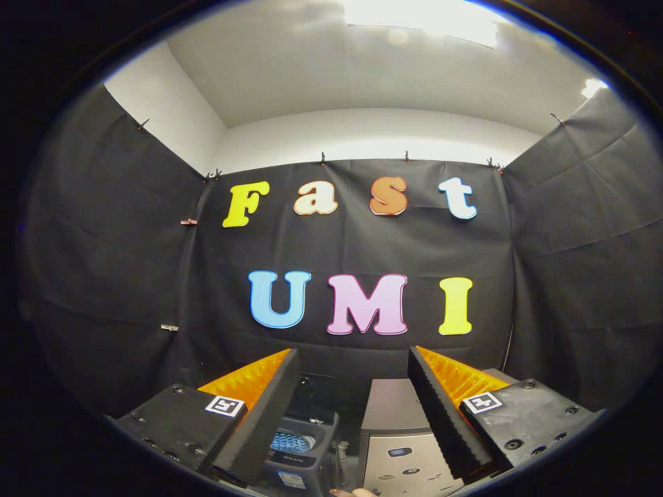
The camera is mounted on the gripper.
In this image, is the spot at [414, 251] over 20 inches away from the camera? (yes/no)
yes
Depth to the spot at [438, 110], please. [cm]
236
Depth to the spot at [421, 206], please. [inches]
43
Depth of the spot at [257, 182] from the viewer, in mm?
1326
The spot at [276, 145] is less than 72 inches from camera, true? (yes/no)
no
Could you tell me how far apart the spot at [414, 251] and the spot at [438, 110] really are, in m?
2.85
